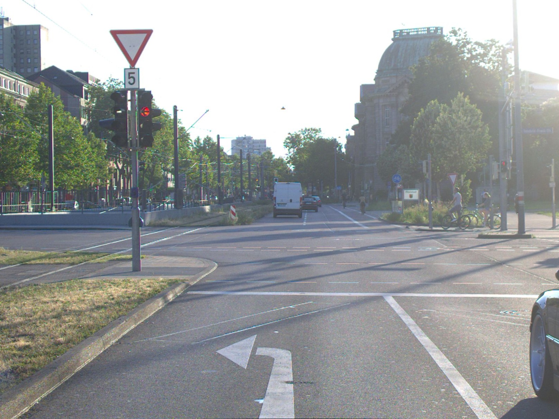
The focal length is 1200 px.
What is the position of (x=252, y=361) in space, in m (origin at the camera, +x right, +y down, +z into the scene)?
(-0.25, 1.35, 10.71)

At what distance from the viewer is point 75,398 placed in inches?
345

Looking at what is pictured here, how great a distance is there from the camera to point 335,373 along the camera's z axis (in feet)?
33.4

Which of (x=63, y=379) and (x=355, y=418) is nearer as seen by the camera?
(x=355, y=418)

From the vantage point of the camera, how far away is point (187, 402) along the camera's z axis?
28.1ft

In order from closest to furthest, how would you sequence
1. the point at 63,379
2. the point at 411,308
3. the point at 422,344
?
the point at 63,379
the point at 422,344
the point at 411,308

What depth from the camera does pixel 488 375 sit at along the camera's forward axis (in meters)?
9.98

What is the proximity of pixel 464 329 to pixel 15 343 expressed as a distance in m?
5.04

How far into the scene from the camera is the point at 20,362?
1013cm

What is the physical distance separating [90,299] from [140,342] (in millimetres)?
4430

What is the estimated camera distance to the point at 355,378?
974cm

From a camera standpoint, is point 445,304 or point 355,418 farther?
point 445,304

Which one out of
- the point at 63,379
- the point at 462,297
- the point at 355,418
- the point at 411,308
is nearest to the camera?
the point at 355,418

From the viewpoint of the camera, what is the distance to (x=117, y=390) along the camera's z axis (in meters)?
9.14

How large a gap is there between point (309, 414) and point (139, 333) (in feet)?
15.8

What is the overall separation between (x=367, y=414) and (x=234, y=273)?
47.8 feet

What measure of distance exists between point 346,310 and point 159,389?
664 centimetres

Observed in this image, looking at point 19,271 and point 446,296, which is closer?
point 446,296

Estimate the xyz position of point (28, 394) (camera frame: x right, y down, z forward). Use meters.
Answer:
(-1.72, 1.26, 8.22)

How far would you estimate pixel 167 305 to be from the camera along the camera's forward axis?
15330 mm

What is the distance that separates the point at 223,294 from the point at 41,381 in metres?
9.24

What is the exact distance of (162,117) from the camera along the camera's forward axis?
22931 mm

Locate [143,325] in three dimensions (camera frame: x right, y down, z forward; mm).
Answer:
(-1492, 1265, 13117)
